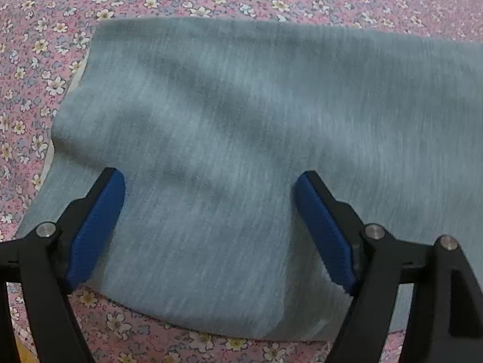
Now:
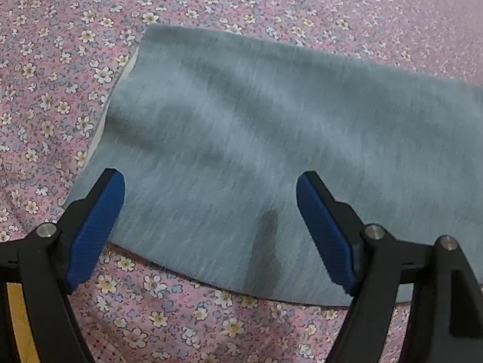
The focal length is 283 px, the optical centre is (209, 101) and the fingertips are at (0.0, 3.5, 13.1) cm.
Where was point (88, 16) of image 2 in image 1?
[42, 24]
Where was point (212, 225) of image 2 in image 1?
[178, 256]
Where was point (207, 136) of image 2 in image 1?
[166, 148]
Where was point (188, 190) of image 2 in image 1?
[148, 215]
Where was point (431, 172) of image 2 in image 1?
[463, 157]
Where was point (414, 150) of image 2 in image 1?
[440, 133]
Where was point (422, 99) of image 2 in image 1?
[443, 69]
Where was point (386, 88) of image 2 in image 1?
[398, 60]
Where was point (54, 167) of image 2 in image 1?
[15, 192]
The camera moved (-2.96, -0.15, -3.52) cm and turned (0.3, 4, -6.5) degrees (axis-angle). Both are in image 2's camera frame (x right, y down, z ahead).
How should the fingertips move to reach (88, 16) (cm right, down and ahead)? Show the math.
Same point in image 1: (42, 24)
Lens distortion: too large to triangulate
Depth by eye ≈ 19.6 cm
Right of the camera ≈ -9.2 cm
Down from the camera ≈ -6.6 cm
Offset = (right, down, depth) - fingertips = (-9.2, -6.6, 19.6) - (0.0, 3.5, 13.1) = (-9.2, -10.1, 6.5) cm
If I closed now, would that point be between the fingertips? no
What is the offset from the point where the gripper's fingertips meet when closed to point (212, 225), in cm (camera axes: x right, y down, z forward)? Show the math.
Same point in image 1: (178, 256)
Lens distortion: large, but it has little effect on this depth
Without the rotation = (178, 256) rotated by (-0.3, -4, 6.5) degrees = (140, 254)
Shift in x = 140 - 212 = -72 px
Pixels from centre = 140 - 209 = -69 px
Depth = (focal length * move right - pixels from centre * move ahead) / shift = (283 * (-2.96) - (-69) * (-3.52)) / (-72) = (-837.68 - 242.88) / (-72) = -1080.56 / (-72) = 15.0 cm
Right of the camera ≈ 0.2 cm
Down from the camera ≈ 7.0 cm
Offset = (right, down, depth) - fingertips = (0.2, 7.0, 15.0) - (0.0, 3.5, 13.1) = (0.2, 3.5, 1.9) cm
If I closed now, would that point be between the fingertips? no
